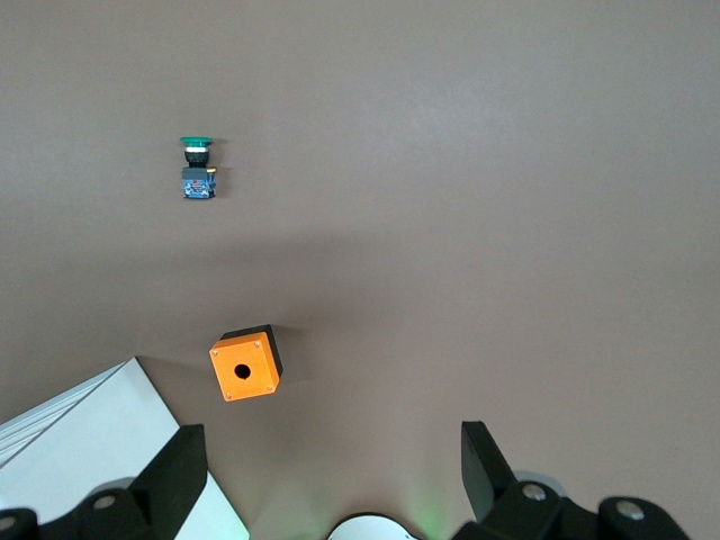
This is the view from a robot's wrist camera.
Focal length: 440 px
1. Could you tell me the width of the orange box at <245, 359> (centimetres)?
8.4 cm
